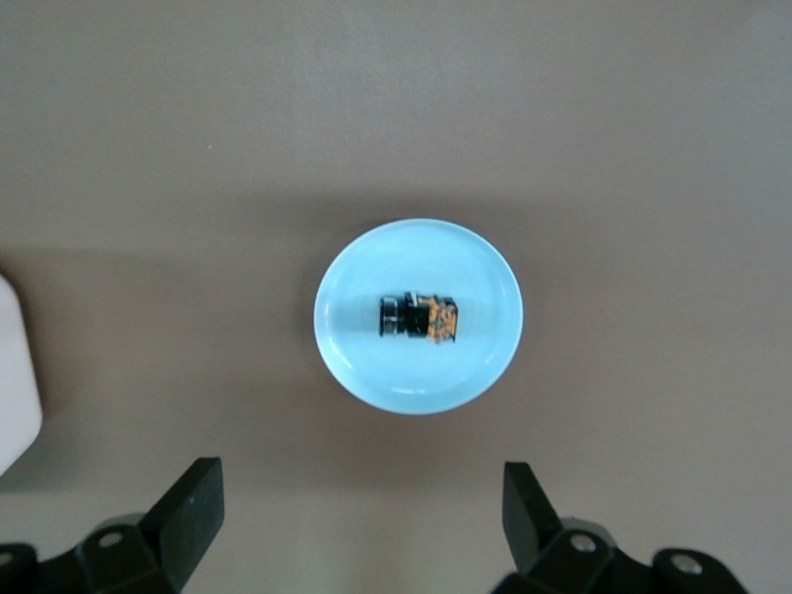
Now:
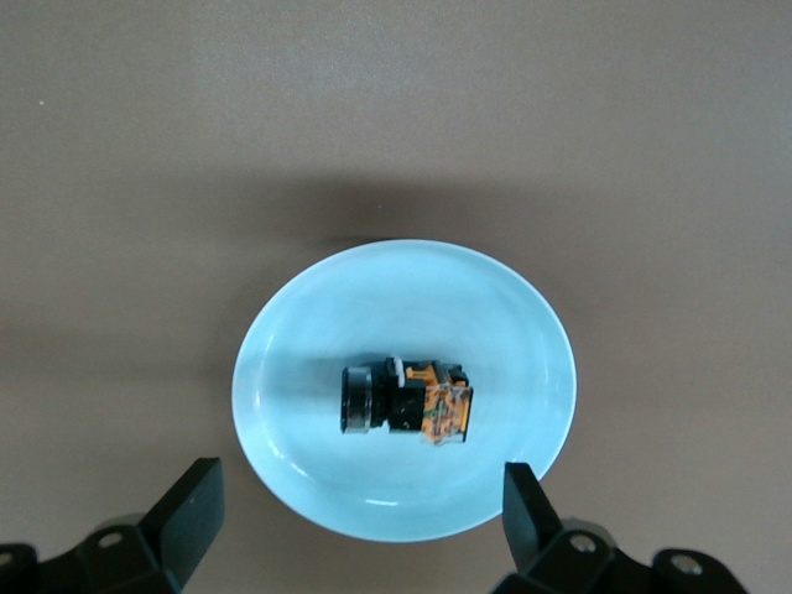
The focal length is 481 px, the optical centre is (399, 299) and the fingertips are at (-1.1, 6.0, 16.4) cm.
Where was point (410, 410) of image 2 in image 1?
[421, 321]
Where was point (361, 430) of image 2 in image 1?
[392, 334]
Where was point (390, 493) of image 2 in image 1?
[408, 382]
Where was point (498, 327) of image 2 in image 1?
[474, 273]
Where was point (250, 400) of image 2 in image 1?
[323, 320]
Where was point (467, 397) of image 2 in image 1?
[454, 313]
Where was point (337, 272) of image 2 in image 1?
[376, 240]
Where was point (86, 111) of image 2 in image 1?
[233, 151]
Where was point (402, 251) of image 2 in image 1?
[416, 226]
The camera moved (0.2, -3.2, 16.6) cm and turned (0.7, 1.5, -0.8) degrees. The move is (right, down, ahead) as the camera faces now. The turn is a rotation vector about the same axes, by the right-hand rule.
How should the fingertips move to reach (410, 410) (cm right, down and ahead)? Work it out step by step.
Match in image 1: (421, 321)
Lens distortion: small
Without the rotation = (421, 321) rotated by (-0.7, -1.5, 0.8) degrees = (408, 327)
Disparity in y = 327 - 410 = -83 px
Pixels from centre = 327 - 299 = 28 px
Depth = (focal length · move down - pixels from centre · move ahead) / disparity = (481 · (-3.2) - 28 · 16.6) / (-83) = (-1539.2 - 464.8) / (-83) = -2004 / (-83) = 24.1 cm
Right of the camera = (x - centre x) · depth / focal length = (410 - 399) · 24.1 / 481 = 0.6 cm
Down from the camera = (y - centre y) · depth / focal length = (410 - 299) · 24.1 / 481 = 5.6 cm
Offset = (right, down, depth) - fingertips = (0.6, 5.6, 24.1) - (-1.1, 6.0, 16.4) = (1.7, -0.4, 7.7) cm
Would closing now pinch that exact spot? no
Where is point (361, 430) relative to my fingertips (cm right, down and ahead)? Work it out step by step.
Match in image 1: (392, 334)
Lens distortion: small
Without the rotation = (392, 334) rotated by (-0.7, -1.5, 0.8) degrees = (379, 340)
Disparity in y = 340 - 430 = -90 px
Pixels from centre = 340 - 299 = 41 px
Depth = (focal length · move down - pixels from centre · move ahead) / disparity = (481 · (-3.2) - 41 · 16.6) / (-90) = (-1539.2 - 680.6) / (-90) = -2219.8 / (-90) = 24.7 cm
Right of the camera = (x - centre x) · depth / focal length = (361 - 399) · 24.7 / 481 = -2.0 cm
Down from the camera = (y - centre y) · depth / focal length = (430 - 299) · 24.7 / 481 = 6.7 cm
Offset = (right, down, depth) - fingertips = (-2.0, 6.7, 24.7) - (-1.1, 6.0, 16.4) = (-0.9, 0.7, 8.3) cm
Would closing now pinch that exact spot? no
